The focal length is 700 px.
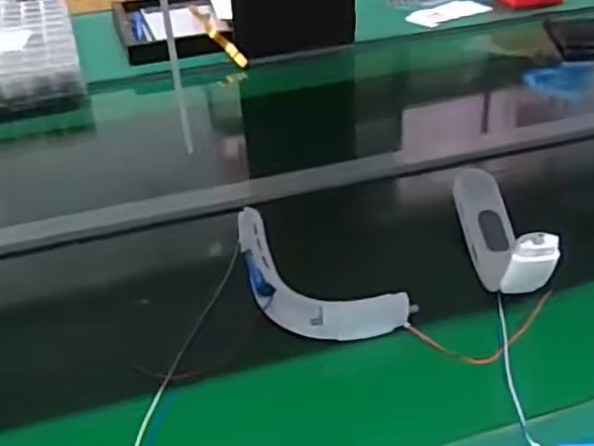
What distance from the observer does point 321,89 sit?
1310mm

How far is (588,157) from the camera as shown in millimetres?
1114

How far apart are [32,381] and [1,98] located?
23.59 inches

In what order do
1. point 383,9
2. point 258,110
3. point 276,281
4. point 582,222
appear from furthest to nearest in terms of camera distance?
point 383,9 > point 258,110 > point 582,222 > point 276,281

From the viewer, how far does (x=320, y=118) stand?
1334mm

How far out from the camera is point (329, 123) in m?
1.340

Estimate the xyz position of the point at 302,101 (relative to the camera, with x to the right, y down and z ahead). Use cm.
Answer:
(1.0, -22.9, 131.4)

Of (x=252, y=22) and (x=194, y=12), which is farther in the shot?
(x=194, y=12)

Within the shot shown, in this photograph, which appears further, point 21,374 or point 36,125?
point 21,374

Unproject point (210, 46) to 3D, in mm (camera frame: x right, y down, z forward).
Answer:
(-157, -318, 1267)

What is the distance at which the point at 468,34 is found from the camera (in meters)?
1.573

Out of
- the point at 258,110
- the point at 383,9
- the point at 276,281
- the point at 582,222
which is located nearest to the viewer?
the point at 276,281

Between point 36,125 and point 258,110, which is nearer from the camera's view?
point 36,125

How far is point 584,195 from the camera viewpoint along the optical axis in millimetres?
1138

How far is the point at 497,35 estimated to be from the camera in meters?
1.544

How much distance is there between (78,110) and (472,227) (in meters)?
0.732

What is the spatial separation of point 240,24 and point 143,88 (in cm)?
21.5

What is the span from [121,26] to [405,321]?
98.4 cm

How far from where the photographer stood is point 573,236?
117.2 cm

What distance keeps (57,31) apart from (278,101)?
0.417m

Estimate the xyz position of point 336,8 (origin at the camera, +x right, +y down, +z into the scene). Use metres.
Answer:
(0.071, -0.383, 1.247)

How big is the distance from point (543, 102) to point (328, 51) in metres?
1.072

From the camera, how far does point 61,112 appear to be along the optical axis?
118.1 centimetres
